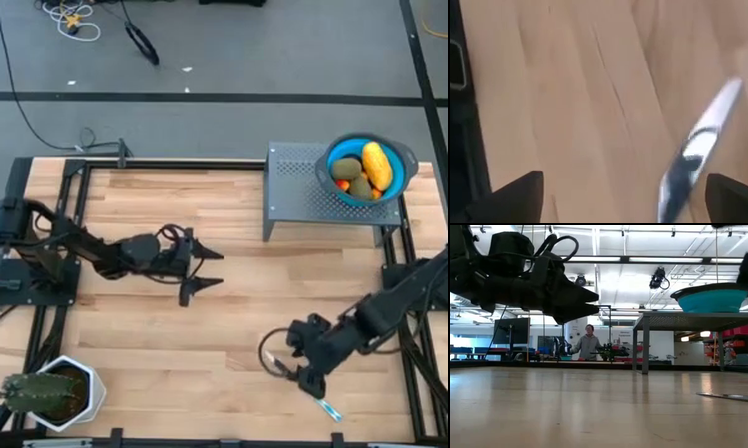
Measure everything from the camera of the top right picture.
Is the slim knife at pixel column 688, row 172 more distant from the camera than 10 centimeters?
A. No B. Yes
B
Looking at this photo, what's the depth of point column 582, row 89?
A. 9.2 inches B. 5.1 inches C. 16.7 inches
A
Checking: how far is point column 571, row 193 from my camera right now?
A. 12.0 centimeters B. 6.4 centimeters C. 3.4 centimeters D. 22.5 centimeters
D
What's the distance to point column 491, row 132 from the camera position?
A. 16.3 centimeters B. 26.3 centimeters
B
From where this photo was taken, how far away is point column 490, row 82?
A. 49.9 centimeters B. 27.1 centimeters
B
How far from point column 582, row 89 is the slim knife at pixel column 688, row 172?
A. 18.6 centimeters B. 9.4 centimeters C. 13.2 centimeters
B
